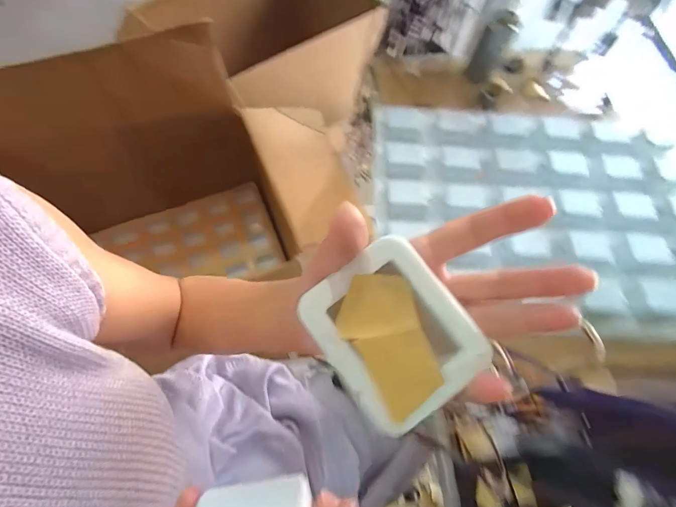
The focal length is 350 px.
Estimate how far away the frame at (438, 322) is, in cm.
17.2
